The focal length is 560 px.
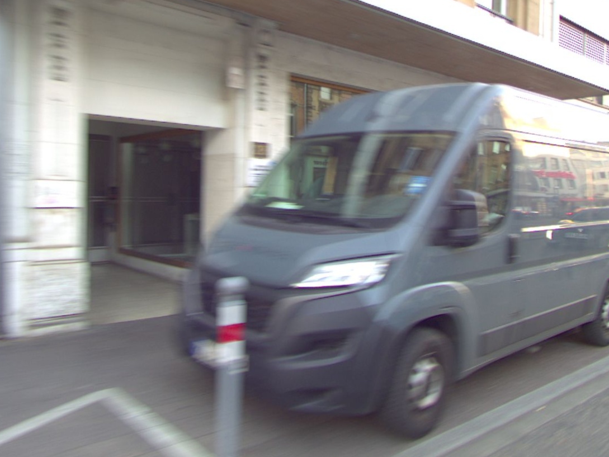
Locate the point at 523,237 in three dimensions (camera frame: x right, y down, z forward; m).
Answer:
(1.68, 0.06, 4.35)

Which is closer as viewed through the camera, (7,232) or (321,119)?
(321,119)

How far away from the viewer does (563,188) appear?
4933 millimetres

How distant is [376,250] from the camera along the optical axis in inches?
135

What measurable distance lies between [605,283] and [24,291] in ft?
19.1

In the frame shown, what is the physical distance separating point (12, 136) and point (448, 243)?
4368 millimetres

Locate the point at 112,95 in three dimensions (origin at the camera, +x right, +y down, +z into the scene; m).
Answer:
(-2.25, -1.49, 6.34)

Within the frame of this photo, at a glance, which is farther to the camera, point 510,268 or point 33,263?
point 33,263

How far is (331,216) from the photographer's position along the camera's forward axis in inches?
156

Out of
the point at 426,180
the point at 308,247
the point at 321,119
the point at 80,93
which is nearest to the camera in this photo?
the point at 308,247

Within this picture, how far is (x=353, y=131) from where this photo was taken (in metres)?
4.59

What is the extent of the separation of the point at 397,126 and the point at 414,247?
1.24 meters

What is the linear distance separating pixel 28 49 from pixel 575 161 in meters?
5.40

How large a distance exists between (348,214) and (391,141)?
6.18ft

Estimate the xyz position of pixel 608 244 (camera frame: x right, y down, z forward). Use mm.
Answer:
(3054, 142, 5725)

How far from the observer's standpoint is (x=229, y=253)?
13.0 feet

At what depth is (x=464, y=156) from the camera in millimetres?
3875

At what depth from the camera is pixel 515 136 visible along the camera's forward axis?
4.31m

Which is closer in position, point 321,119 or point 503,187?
point 503,187

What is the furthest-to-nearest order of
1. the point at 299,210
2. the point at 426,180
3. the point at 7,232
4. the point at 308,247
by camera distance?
the point at 7,232, the point at 299,210, the point at 426,180, the point at 308,247

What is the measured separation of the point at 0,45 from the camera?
16.9 feet

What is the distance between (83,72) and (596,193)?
551 cm

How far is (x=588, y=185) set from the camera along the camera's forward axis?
17.3 ft
